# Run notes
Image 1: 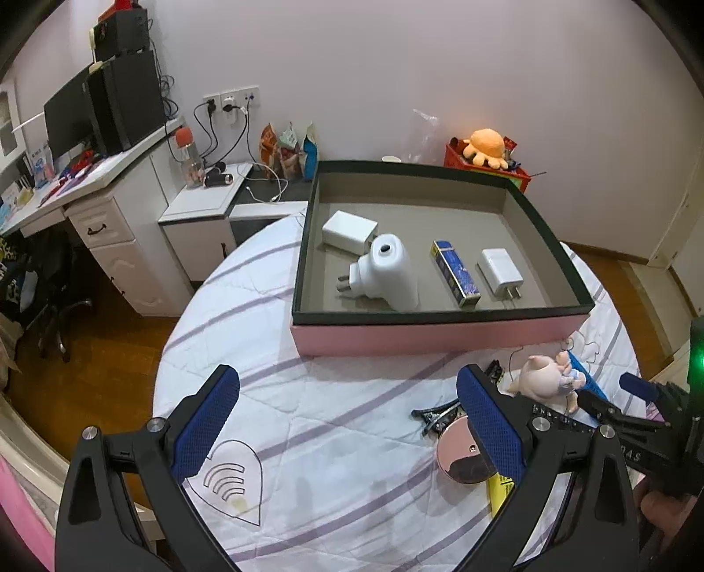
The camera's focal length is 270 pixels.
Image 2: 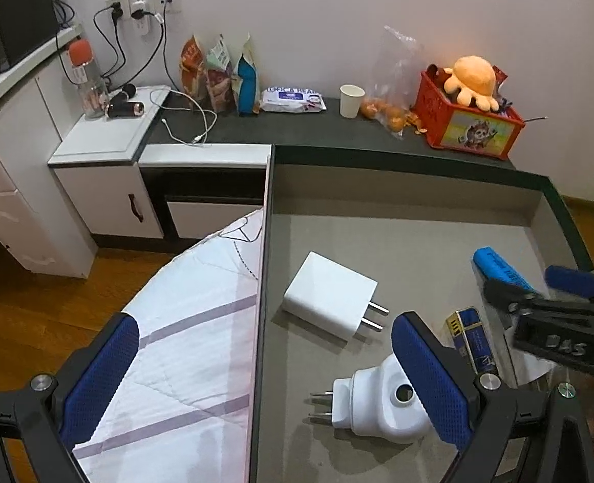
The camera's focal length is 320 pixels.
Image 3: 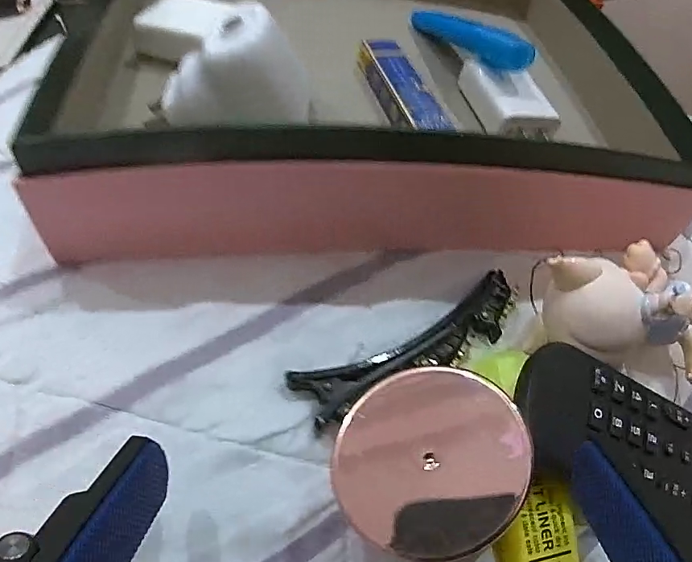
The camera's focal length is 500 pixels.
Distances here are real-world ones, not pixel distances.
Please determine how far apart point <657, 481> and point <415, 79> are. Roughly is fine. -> About 200 mm
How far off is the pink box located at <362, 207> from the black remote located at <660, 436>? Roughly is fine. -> About 132 mm
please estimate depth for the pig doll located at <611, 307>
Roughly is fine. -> About 148 mm
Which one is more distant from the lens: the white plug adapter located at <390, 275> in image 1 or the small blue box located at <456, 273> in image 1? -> The small blue box
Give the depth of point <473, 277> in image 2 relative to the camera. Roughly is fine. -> About 234 mm
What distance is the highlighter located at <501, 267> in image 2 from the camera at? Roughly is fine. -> About 214 mm
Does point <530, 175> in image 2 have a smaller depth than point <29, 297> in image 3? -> No
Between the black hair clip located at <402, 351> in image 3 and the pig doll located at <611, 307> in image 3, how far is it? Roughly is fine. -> About 72 mm
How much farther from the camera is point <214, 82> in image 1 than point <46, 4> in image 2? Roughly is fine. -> 258 mm
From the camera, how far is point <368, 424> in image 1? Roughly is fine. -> About 181 mm
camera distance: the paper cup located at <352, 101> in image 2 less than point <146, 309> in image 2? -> No
